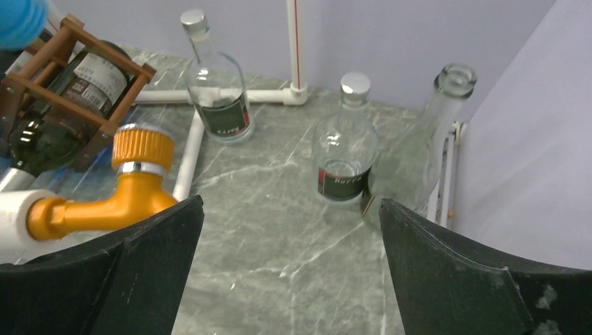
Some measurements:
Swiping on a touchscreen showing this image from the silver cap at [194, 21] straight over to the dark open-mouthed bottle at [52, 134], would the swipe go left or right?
left

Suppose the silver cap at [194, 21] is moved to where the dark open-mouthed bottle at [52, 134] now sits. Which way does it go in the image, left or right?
left

